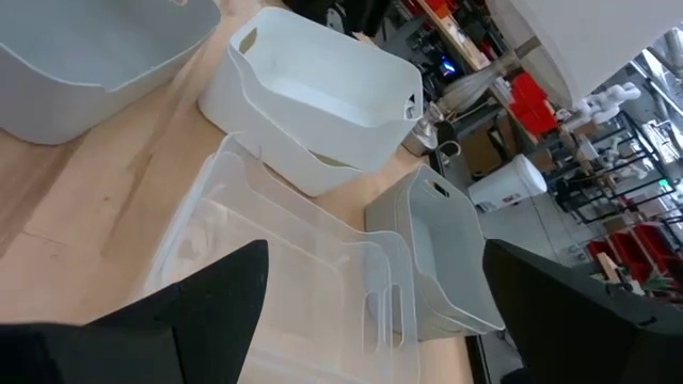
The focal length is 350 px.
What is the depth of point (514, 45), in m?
0.603
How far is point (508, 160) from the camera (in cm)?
341.6
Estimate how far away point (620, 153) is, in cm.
410.7
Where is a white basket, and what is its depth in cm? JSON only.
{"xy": [335, 90], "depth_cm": 44.3}
